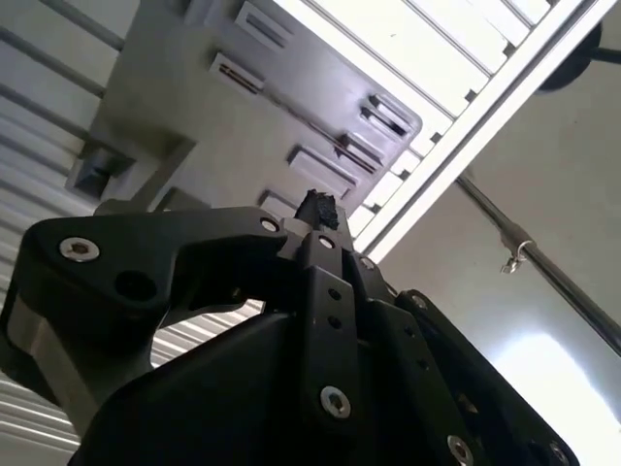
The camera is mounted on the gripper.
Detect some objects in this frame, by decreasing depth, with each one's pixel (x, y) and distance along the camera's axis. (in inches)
black round base: [575, 64], 38.8 in
thin metal rod: [512, 235], 19.2 in
thin metal rod: [424, 94], 11.8 in
thin metal rod: [481, 67], 11.5 in

